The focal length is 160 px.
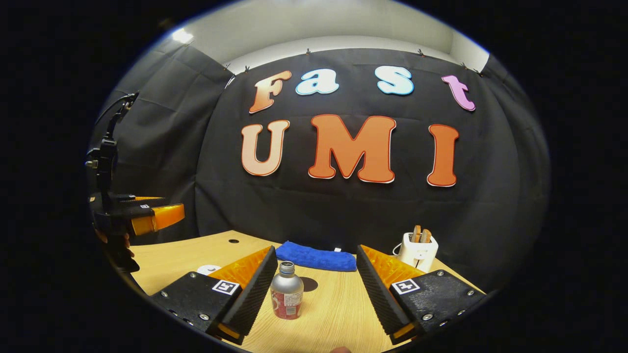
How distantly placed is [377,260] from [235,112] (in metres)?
1.134

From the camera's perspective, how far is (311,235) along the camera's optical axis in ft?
2.129

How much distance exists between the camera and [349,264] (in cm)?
48.1

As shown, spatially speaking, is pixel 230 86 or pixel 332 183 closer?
pixel 332 183

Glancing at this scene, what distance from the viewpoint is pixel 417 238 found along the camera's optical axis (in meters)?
0.394

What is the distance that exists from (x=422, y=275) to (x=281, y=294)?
0.744 ft

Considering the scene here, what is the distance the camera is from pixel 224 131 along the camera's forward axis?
85.1 centimetres

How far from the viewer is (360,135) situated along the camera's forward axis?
58.9cm

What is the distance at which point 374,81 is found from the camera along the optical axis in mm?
618

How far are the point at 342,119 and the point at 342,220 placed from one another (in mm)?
482

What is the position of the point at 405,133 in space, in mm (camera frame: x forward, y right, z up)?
(533, 363, 217)

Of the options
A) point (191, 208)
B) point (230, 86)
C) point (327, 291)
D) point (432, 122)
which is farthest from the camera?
point (230, 86)

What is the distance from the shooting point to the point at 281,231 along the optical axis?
0.688 m

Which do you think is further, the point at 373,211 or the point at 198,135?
the point at 198,135

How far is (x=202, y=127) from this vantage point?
0.835 m

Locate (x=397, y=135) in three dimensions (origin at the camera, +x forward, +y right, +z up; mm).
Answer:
(544, 326, 204)

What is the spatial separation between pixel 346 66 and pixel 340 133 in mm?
574

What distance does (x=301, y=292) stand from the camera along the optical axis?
0.668 feet

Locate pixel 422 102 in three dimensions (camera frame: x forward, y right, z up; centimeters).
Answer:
(51.7, 50.0, 41.4)

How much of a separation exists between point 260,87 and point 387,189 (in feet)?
3.474

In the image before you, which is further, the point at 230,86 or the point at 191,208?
the point at 230,86

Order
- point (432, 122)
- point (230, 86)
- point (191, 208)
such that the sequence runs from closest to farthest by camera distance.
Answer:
point (432, 122) < point (191, 208) < point (230, 86)

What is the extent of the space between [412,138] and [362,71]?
541mm
